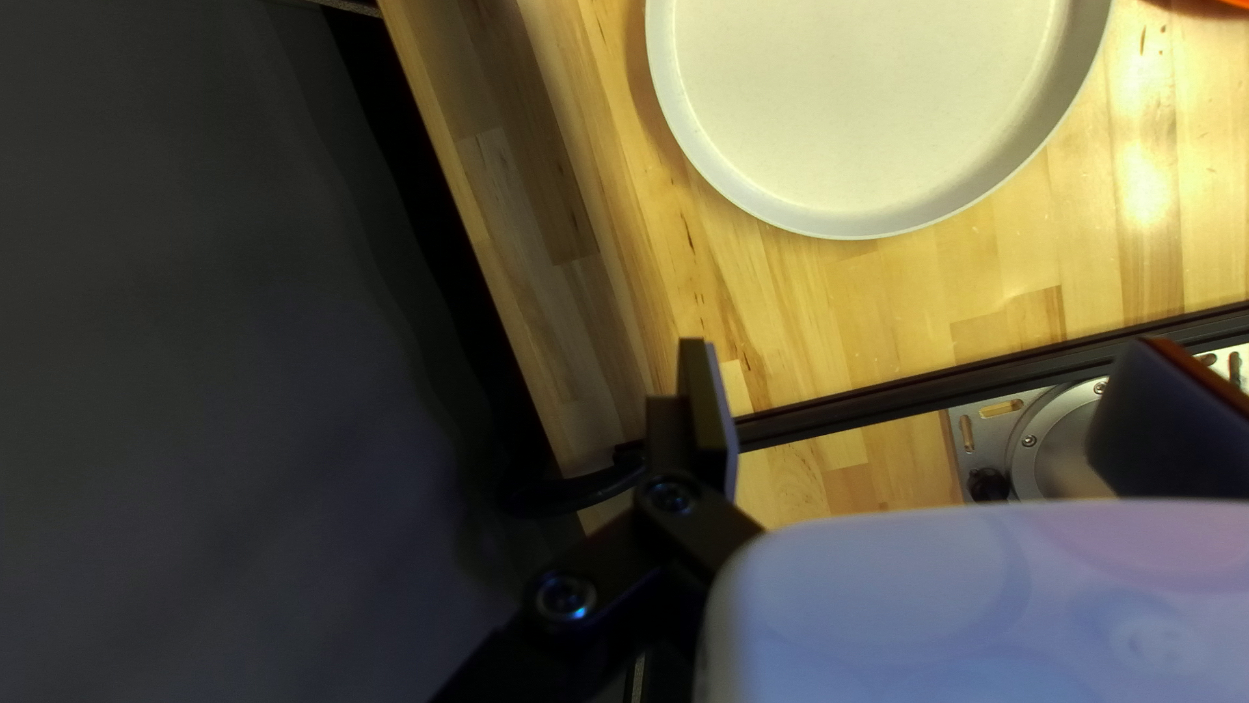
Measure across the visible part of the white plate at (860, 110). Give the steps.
Physical size: about 22.9 cm
Edge pixels: (667, 119), (1061, 119)
Apparent size = 1061 - 667 = 394 px
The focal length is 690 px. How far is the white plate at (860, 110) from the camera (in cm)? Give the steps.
Distance from the camera = focal length * physical size / apparent size = 690 * 22.9 / 394 = 40.1 cm
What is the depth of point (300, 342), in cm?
44.8
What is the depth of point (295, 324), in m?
0.45
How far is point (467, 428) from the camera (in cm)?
62.5
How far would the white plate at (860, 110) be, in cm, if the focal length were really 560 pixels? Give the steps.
Distance from the camera = focal length * physical size / apparent size = 560 * 22.9 / 394 = 32.5 cm
